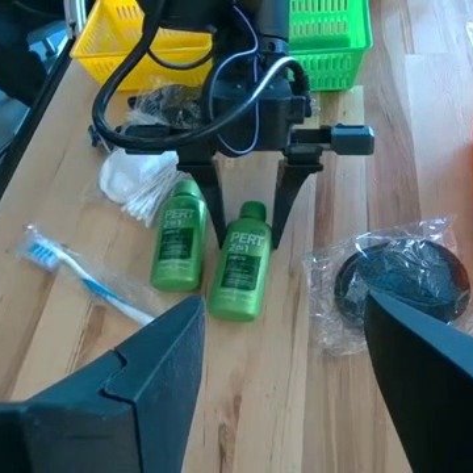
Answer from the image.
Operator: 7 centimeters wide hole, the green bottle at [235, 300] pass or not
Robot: Yes
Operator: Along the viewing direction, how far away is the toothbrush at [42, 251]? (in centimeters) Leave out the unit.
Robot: 36.5
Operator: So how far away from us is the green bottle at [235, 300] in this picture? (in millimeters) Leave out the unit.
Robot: 310
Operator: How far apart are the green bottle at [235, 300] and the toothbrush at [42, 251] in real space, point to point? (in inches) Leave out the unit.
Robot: 7.1
